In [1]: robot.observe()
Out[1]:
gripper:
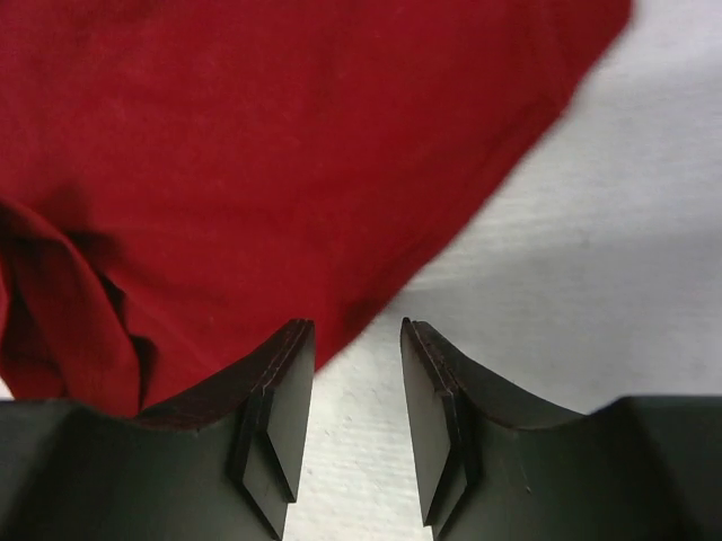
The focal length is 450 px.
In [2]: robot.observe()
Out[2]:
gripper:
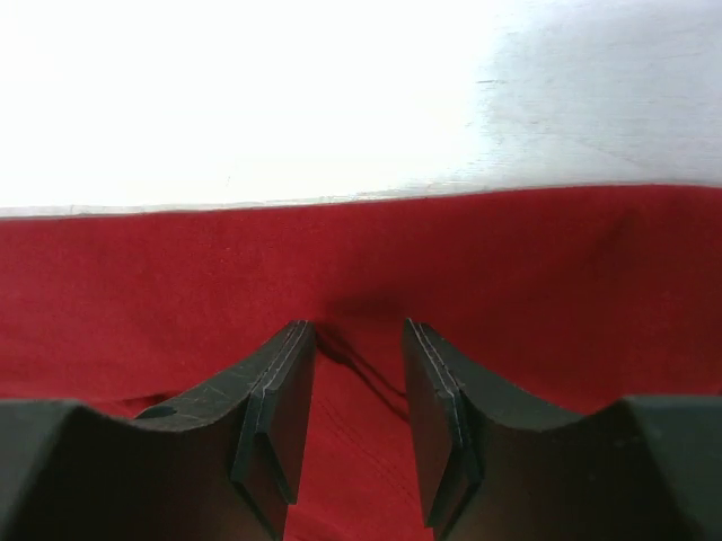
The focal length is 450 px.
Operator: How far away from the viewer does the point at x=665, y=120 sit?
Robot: The camera sees the point at x=665, y=120 at a depth of 12.3 cm.
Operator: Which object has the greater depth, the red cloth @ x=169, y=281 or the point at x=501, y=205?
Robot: Ranking the red cloth @ x=169, y=281 and the point at x=501, y=205 by depth, the farther comes out as the red cloth @ x=169, y=281.
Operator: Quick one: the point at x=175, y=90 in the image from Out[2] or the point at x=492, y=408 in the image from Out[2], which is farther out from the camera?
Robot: Of the two, the point at x=492, y=408 in the image from Out[2] and the point at x=175, y=90 in the image from Out[2], the farther is the point at x=175, y=90 in the image from Out[2].
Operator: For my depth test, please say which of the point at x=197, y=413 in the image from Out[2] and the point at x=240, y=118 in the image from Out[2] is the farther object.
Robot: Depth comparison of the point at x=197, y=413 in the image from Out[2] and the point at x=240, y=118 in the image from Out[2]: the farther is the point at x=240, y=118 in the image from Out[2].
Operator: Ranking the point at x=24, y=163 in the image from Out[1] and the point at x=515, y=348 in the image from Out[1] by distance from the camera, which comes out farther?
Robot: Of the point at x=24, y=163 in the image from Out[1] and the point at x=515, y=348 in the image from Out[1], the one with the larger depth is the point at x=24, y=163 in the image from Out[1].
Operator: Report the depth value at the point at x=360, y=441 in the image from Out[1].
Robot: The point at x=360, y=441 in the image from Out[1] sits 18.4 cm from the camera.
